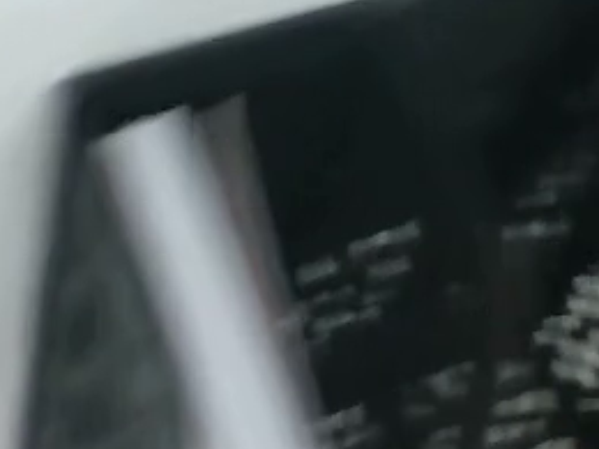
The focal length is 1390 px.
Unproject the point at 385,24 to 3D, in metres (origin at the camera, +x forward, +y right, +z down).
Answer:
(0.395, 0.025, -0.057)

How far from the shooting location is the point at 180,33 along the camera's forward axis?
0.37 metres

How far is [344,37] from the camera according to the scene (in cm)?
39.0

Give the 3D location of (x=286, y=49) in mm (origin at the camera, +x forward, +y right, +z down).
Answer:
(384, -4, -49)

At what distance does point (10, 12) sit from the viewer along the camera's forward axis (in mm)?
339

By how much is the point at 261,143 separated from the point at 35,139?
6.9 centimetres

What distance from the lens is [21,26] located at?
13.59 inches

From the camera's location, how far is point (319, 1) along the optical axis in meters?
0.39

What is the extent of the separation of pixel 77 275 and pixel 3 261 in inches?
1.77

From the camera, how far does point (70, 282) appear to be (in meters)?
0.39

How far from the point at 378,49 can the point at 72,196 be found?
0.10 metres

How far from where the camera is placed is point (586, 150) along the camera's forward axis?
1.648ft

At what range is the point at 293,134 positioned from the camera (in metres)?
0.42

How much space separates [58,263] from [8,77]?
65mm

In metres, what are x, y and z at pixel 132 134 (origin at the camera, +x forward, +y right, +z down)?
(0.345, -0.042, -0.022)

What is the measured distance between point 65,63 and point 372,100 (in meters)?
0.10

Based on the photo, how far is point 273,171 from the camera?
1.401 ft
